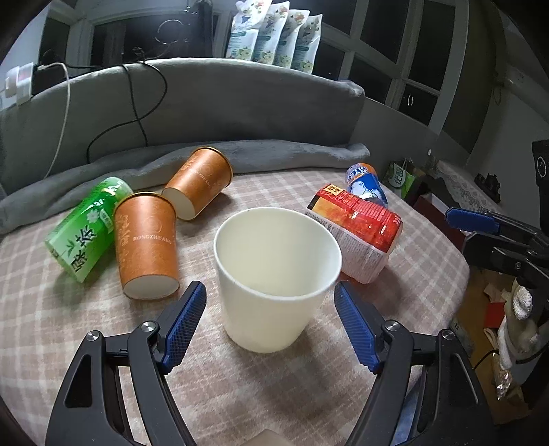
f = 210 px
(1) Distance of the point at column 189, row 330 from the lens? Report lengths in mm.
Solution: 88
(2) I'm trying to figure out if the point at column 444, row 284 or the point at column 146, row 251 is closer to the camera. Which?
Solution: point at column 146, row 251
(3) Distance of the point at column 333, row 137 relative to the point at column 444, row 284? Report lengths in mm.
Solution: 417
(4) Depth reading at the point at column 283, row 145? Report lengths in mm.
Solution: 388
(5) need distance the point at column 189, row 330 to the point at column 283, row 145
Report lengths in mm.
Solution: 371
(6) How much farther than the point at column 277, row 374 is the point at column 101, row 191 from the camera? Report lengths in mm.
Solution: 32
(7) Please compute the straight-line distance between the point at column 101, row 191 and the point at column 146, row 251. Report lengths in mm.
Solution: 109
(8) How far is the point at column 333, row 137 from where the picture was taken? Report lengths in mm.
Solution: 484
